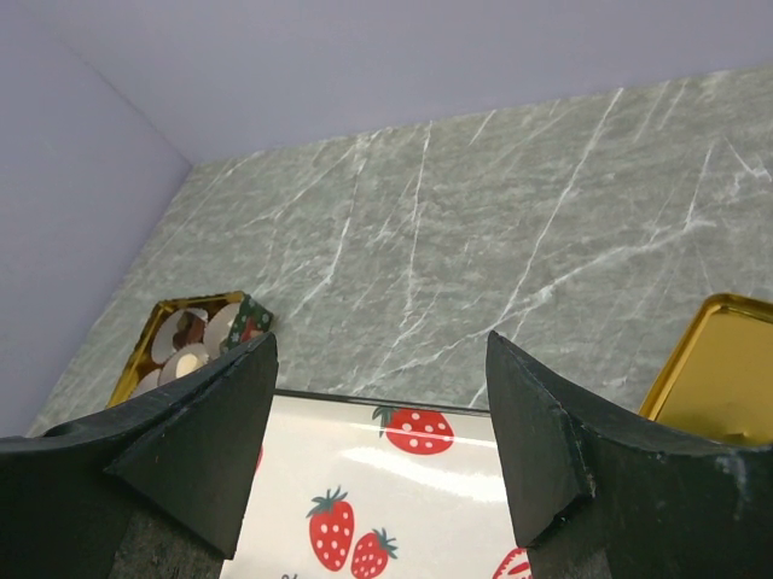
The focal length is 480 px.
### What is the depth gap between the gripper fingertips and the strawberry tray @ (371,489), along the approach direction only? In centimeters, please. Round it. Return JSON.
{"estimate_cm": 5}

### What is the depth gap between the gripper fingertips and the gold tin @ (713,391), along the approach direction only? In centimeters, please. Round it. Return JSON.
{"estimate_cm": 8}

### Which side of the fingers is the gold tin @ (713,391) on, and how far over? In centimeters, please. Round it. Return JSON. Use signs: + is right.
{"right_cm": 23}

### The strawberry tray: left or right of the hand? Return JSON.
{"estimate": "left"}

